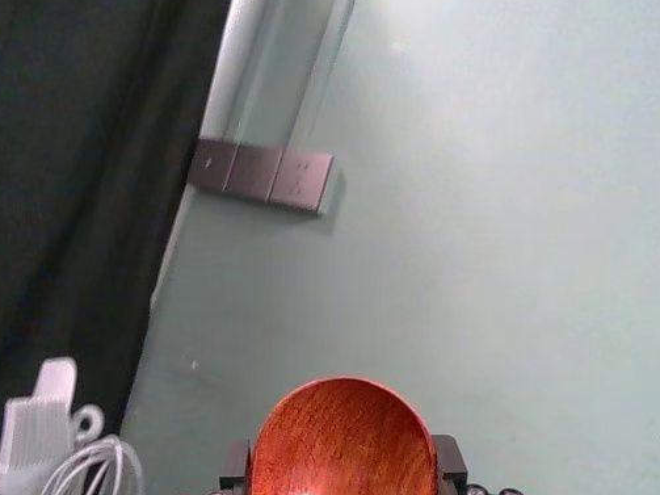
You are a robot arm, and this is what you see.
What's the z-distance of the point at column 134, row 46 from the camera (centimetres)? Around 81.4 centimetres.
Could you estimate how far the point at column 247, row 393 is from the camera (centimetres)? Around 80.1 centimetres.
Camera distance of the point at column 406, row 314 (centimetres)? Around 73.6 centimetres.
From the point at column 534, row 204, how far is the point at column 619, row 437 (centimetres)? Around 30.4 centimetres.
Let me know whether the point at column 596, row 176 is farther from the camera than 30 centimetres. Yes.
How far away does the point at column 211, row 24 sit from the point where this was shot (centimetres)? Around 90.5 centimetres.
